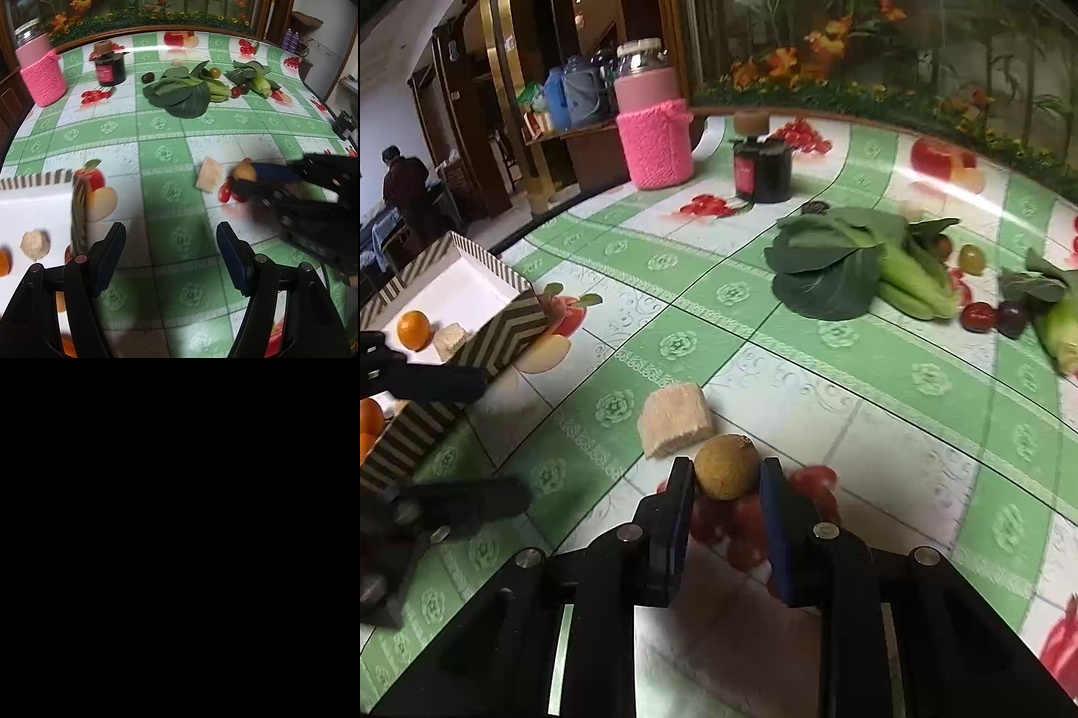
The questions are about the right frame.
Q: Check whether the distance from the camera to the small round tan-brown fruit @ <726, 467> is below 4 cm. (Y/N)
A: N.
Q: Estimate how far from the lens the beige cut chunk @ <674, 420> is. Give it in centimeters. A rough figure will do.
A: 13
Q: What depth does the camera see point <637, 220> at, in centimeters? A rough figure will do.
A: 30
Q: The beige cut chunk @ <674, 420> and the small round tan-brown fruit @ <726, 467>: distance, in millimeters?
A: 30
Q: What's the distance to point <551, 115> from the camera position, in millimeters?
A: 1224
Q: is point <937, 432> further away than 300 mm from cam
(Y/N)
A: N.
